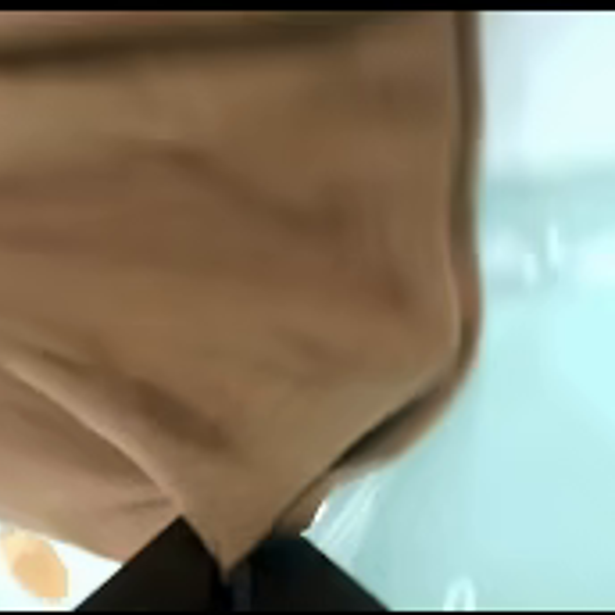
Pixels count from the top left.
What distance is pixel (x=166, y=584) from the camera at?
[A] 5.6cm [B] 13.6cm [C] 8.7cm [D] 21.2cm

B

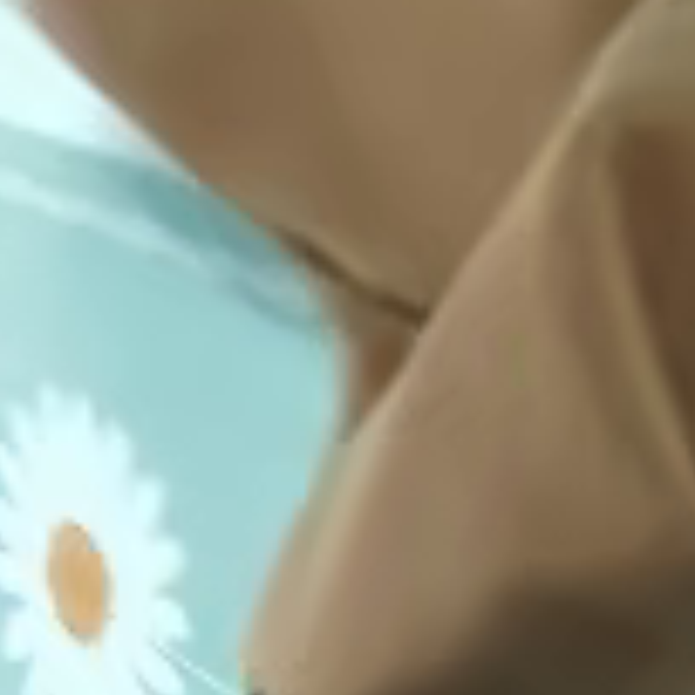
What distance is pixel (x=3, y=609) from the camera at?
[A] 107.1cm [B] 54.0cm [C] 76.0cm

B

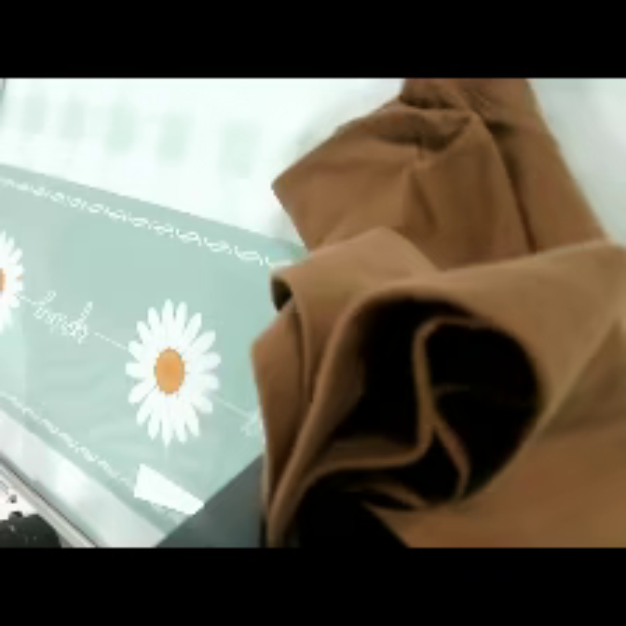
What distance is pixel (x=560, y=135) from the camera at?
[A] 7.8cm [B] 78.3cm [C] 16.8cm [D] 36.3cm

D

